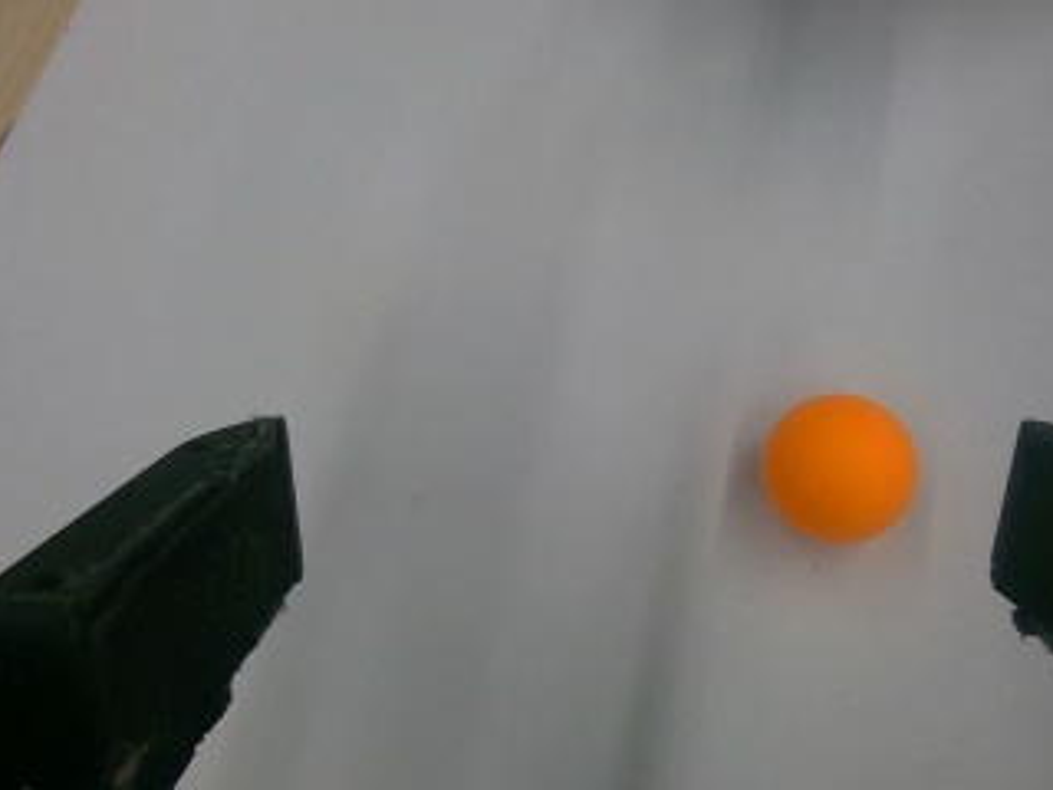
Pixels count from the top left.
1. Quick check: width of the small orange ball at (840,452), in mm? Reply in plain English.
Width-wise, the small orange ball at (840,452) comes in at 38 mm.
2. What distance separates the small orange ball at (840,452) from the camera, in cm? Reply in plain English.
The small orange ball at (840,452) sits 18.3 cm from the camera.
